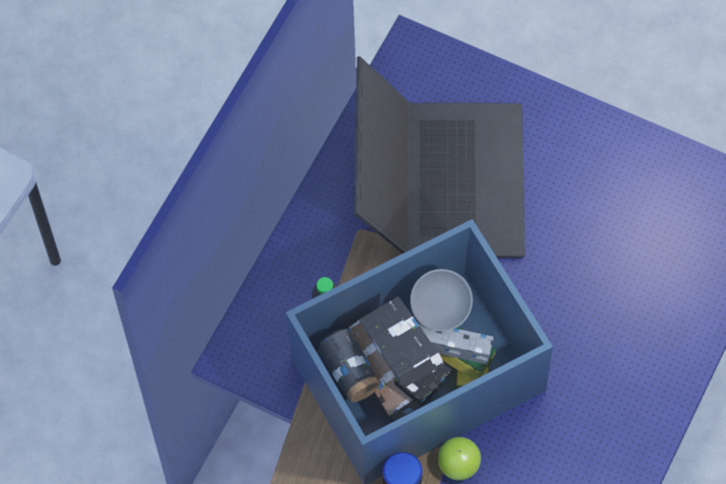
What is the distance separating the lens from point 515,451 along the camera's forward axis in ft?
14.234

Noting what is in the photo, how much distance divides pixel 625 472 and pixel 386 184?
0.732m

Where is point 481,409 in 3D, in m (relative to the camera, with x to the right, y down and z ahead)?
(0.223, 0.316, 4.285)

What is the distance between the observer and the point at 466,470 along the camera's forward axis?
13.976 feet

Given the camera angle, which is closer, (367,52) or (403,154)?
(403,154)

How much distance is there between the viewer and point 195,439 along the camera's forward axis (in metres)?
5.149

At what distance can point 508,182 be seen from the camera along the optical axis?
457.3cm

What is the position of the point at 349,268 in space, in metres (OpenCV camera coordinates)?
(-0.028, 0.052, 4.509)

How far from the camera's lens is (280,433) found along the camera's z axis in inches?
210.50

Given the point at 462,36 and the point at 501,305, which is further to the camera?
the point at 462,36

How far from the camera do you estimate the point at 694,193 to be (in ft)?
14.995

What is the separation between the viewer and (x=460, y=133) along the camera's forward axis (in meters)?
4.622

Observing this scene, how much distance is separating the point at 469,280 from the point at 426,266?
16.5cm

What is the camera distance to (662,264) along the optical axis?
4503 millimetres

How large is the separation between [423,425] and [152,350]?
0.640 metres

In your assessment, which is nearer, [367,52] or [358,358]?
[358,358]

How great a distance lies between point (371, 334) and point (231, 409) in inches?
46.25
